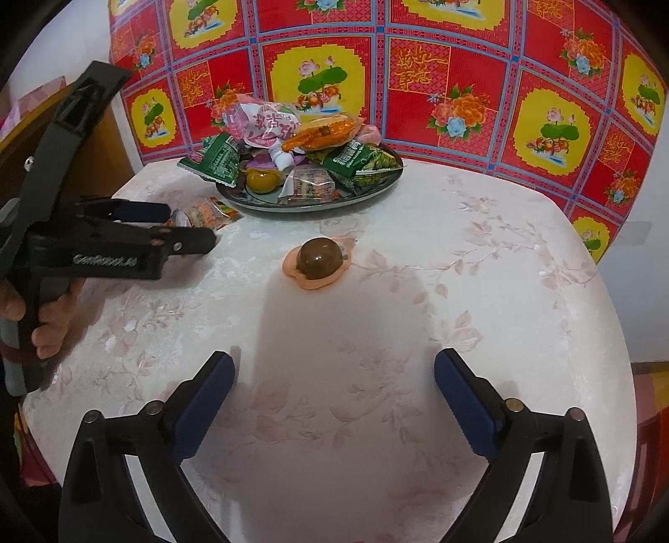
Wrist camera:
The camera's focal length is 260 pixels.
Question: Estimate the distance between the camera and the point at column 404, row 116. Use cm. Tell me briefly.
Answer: 24.2 cm.

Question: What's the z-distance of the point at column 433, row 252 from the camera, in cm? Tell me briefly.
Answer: The depth is 16.2 cm.

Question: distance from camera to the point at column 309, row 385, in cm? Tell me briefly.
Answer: It's about 11.1 cm away.

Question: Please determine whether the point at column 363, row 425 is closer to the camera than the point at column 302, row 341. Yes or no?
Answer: yes

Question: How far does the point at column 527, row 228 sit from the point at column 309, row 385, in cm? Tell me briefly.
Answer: The distance is about 21.4 cm.

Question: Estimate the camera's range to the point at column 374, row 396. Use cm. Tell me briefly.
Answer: The point at column 374, row 396 sits about 10.6 cm away.

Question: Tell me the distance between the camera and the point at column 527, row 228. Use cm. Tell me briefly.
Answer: Estimated at 17.6 cm.

